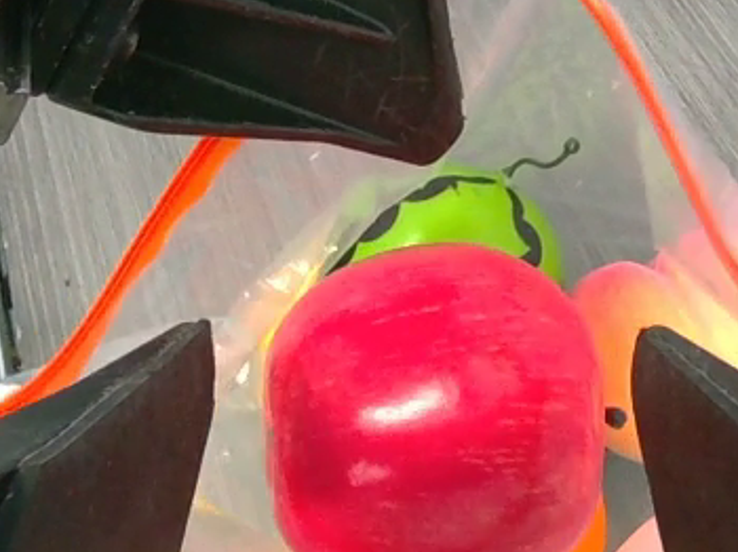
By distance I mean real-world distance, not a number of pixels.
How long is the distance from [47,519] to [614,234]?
338 millimetres

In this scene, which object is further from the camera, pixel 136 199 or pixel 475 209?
pixel 136 199

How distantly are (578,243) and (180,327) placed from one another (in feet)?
0.920

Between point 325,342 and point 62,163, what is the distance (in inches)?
13.45

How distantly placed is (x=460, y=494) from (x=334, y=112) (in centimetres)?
7.3

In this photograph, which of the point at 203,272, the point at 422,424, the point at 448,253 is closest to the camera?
the point at 422,424

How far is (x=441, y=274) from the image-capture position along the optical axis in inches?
6.70

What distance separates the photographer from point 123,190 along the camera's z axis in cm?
44.6

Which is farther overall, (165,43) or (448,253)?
(448,253)

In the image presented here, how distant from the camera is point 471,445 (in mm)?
153

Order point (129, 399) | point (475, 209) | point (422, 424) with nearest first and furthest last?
point (129, 399)
point (422, 424)
point (475, 209)

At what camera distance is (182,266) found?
0.421 metres

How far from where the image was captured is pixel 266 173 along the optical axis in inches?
17.20

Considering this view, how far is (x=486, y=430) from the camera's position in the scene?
15.3cm

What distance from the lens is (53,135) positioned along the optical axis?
469 millimetres

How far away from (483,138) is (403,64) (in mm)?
284

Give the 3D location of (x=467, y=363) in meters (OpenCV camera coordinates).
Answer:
(0.019, 0.016, 0.157)

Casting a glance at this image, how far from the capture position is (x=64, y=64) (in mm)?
110

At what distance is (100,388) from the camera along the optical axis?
0.374ft

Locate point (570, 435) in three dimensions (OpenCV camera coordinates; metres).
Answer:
(0.039, 0.031, 0.161)

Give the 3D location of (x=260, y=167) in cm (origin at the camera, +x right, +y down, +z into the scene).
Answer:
(-5.6, -5.7, 43.9)

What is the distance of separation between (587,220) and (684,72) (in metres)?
0.105

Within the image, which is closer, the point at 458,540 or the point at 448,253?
the point at 458,540
